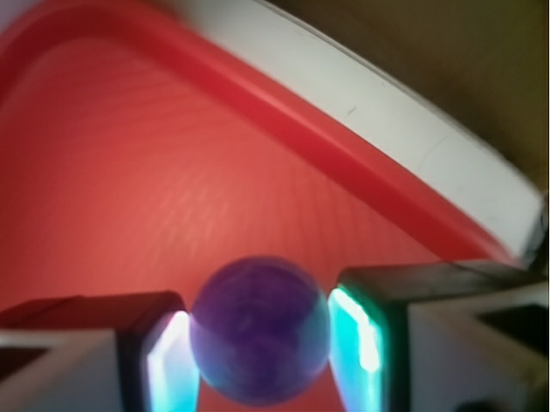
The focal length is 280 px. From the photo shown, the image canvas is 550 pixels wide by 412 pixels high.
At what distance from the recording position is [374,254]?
13.4cm
